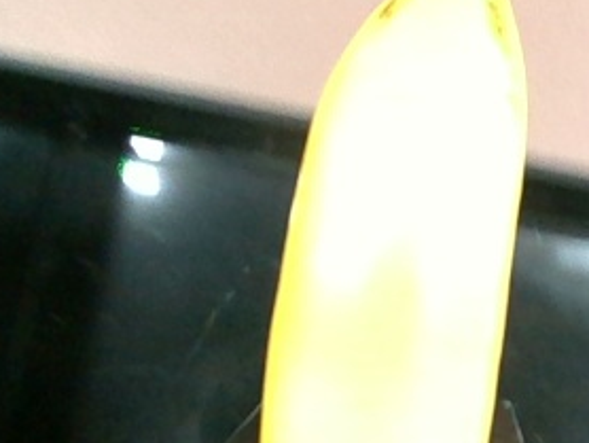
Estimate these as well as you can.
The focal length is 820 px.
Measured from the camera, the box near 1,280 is 33.1 cm away.
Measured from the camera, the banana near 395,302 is 12.0 cm away.
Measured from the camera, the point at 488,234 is 12.1 cm away.
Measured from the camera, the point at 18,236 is 33.6 cm away.
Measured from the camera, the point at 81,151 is 34.7 cm away.
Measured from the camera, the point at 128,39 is 34.5 cm away.
